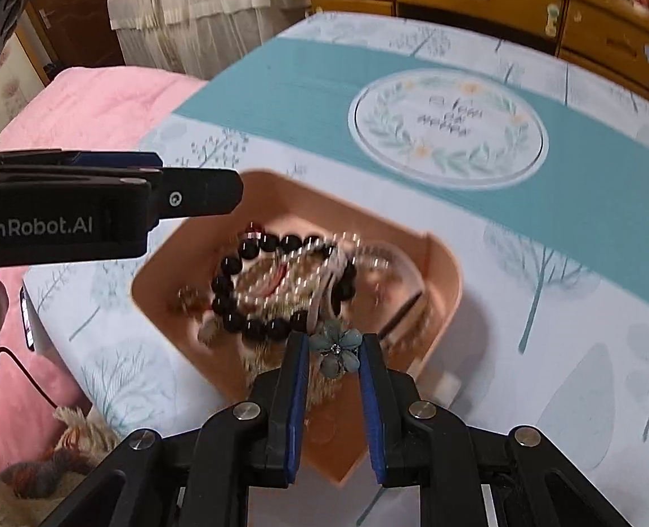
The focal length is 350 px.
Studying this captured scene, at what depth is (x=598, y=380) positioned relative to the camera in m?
0.166

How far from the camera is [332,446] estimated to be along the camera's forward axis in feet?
0.585

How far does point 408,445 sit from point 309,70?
0.449 m

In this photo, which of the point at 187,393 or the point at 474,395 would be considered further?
the point at 187,393

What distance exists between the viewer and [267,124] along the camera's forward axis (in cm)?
34.9

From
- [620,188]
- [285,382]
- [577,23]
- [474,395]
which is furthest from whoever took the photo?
[577,23]

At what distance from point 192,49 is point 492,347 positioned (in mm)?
1743

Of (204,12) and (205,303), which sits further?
(204,12)

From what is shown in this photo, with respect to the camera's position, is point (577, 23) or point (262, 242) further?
point (577, 23)

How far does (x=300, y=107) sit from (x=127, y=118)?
590 mm

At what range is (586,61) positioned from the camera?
0.594 metres

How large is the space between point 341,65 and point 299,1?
97.5 centimetres

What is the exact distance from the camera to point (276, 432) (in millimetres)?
72

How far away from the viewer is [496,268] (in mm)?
223

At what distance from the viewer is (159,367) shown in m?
0.222

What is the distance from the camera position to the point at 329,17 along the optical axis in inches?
20.48

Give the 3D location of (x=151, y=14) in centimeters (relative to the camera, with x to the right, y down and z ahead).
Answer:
(-91.3, -129.7, 128.2)

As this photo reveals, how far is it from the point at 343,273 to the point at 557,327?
15.1cm

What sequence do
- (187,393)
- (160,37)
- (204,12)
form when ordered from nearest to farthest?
(187,393), (204,12), (160,37)

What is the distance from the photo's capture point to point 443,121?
1.022 ft

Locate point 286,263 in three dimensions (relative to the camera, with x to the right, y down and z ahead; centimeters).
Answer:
(-2.6, 0.0, 23.6)

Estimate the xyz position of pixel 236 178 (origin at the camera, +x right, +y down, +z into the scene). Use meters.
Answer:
(-0.037, -0.036, 0.140)
